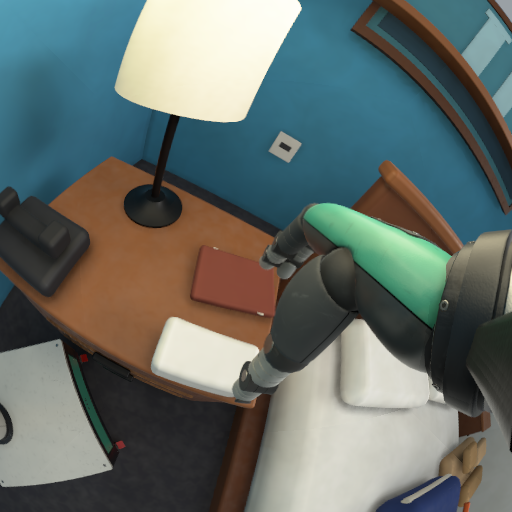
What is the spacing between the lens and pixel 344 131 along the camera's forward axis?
1.195 meters

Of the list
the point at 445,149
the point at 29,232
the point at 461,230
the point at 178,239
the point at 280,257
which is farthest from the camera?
the point at 461,230

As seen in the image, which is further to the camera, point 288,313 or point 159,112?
point 159,112

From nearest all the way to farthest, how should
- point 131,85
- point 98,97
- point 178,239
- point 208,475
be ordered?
1. point 131,85
2. point 178,239
3. point 208,475
4. point 98,97

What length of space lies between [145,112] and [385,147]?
1666mm

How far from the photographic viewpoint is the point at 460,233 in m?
1.422

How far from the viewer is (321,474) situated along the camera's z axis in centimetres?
48.1

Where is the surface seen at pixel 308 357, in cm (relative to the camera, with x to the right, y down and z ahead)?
(2.8, 5.4, 10.8)

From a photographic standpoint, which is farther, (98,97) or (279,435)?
(98,97)

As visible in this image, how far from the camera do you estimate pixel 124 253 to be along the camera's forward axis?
47.8cm

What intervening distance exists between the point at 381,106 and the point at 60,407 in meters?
2.049

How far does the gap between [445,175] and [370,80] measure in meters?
0.879

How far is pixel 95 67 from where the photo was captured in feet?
1.828

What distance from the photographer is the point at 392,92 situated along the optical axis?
0.918m

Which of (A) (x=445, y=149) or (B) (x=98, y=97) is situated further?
(A) (x=445, y=149)

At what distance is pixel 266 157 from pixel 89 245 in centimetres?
129.7

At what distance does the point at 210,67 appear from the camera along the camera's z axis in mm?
238

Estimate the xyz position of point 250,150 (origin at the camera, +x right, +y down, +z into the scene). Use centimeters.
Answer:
(-3.8, -73.0, 143.4)

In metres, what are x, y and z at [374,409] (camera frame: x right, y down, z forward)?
(0.520, 0.674, 0.725)

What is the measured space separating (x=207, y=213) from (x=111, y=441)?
0.953 metres

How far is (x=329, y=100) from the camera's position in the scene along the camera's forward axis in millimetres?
1077

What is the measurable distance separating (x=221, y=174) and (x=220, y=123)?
0.403m

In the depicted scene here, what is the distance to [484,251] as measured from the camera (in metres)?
0.040
